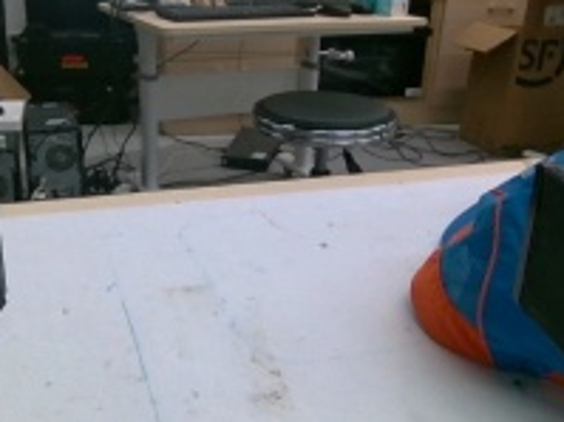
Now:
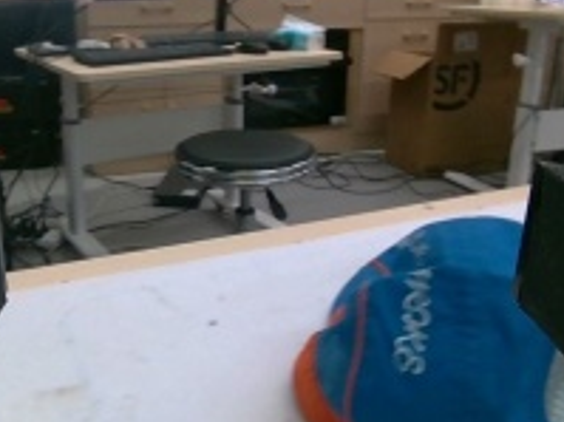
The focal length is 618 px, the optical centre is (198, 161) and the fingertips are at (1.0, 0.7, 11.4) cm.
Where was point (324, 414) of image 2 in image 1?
[449, 319]
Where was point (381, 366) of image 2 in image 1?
[516, 270]
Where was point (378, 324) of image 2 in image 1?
[514, 232]
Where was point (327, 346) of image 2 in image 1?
[455, 257]
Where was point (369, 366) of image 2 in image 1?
[504, 271]
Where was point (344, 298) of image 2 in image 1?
[468, 219]
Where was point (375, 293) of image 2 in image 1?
[510, 205]
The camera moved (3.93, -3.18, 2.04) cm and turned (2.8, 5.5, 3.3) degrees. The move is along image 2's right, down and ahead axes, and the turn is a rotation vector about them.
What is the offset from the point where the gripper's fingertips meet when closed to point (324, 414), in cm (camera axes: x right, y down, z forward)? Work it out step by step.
Same point in image 1: (449, 319)
Lens distortion: small
With the camera's turn undone = (449, 319) rotated by (-2.8, -5.5, -3.3) degrees = (394, 333)
Shift in y = 333 − 414 = -81 px
Pixels from centre = 333 − 161 = 172 px
Depth = (focal length × move down − pixels from centre × move ahead) ÷ shift = (618 × (-3.18) − 172 × 2.04) ÷ (-81) = (-1965.24 − 350.88) ÷ (-81) = -2316.12 ÷ (-81) = 28.6 cm
Right of the camera = (x − centre x) × depth ÷ focal length = (324 − 198) × 28.6 ÷ 618 = 5.8 cm
Down from the camera = (y − centre y) × depth ÷ focal length = (414 − 161) × 28.6 ÷ 618 = 11.7 cm
From the fingertips = (right, down, depth) − fingertips = (5.8, 11.7, 28.6) − (1.0, 0.7, 11.4) = (4.8, 11.0, 17.2) cm
Between the fingers? no
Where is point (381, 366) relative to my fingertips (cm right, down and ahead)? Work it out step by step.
Same point in image 1: (516, 270)
Lens distortion: small
With the camera's turn undone = (516, 270) rotated by (-2.8, -5.5, -3.3) degrees = (453, 280)
Shift in y = 280 − 366 = -86 px
Pixels from centre = 280 − 161 = 119 px
Depth = (focal length × move down − pixels from centre × move ahead) ÷ shift = (618 × (-3.18) − 119 × 2.04) ÷ (-86) = (-1965.24 − 242.76) ÷ (-86) = -2208 ÷ (-86) = 25.7 cm
Right of the camera = (x − centre x) × depth ÷ focal length = (381 − 198) × 25.7 ÷ 618 = 7.6 cm
Down from the camera = (y − centre y) × depth ÷ focal length = (366 − 161) × 25.7 ÷ 618 = 8.5 cm
From the fingertips = (right, down, depth) − fingertips = (7.6, 8.5, 25.7) − (1.0, 0.7, 11.4) = (6.6, 7.8, 14.3) cm
Between the fingers? no
